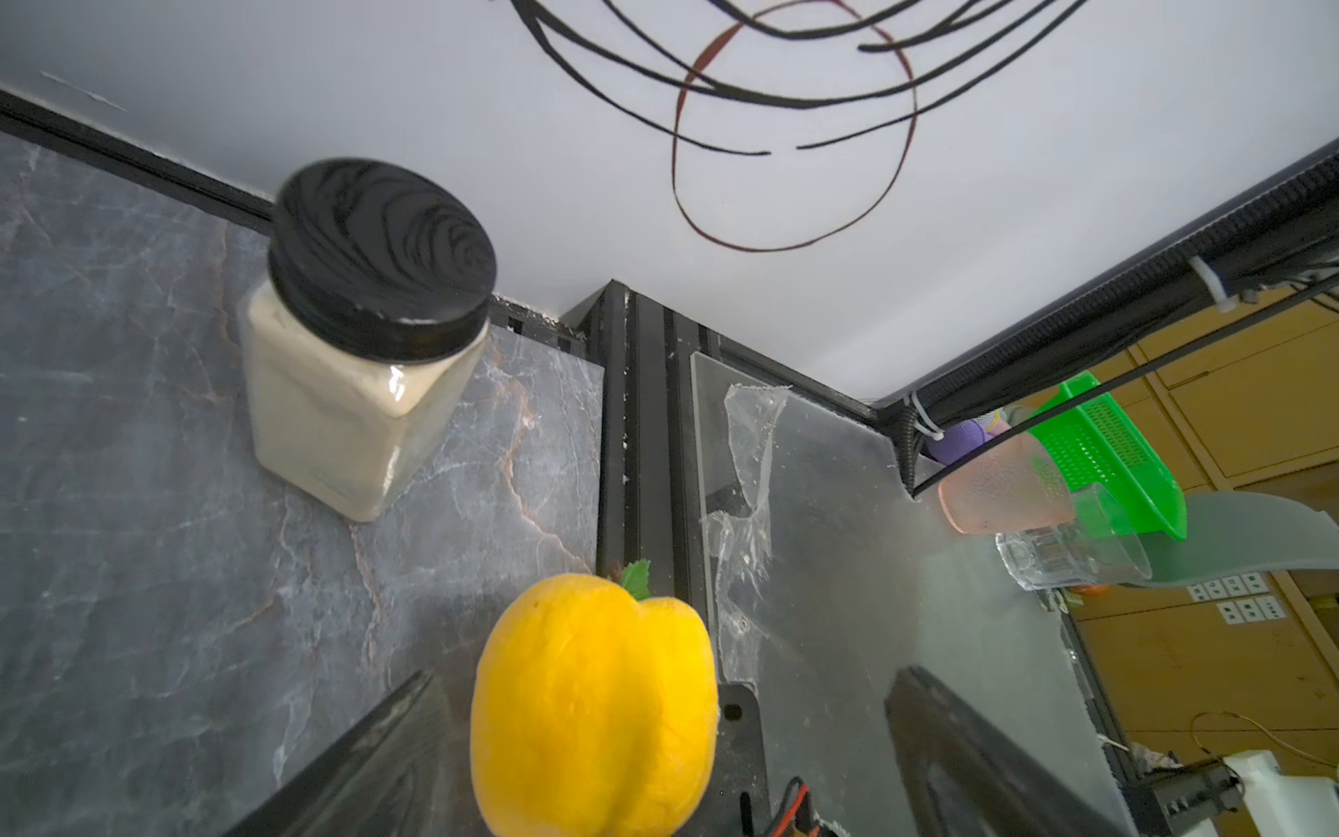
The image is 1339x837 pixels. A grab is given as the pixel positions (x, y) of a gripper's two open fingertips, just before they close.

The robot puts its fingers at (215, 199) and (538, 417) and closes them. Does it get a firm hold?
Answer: Yes

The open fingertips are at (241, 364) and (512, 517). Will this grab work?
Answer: No

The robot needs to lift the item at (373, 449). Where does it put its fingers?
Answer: [[259, 234], [493, 410]]

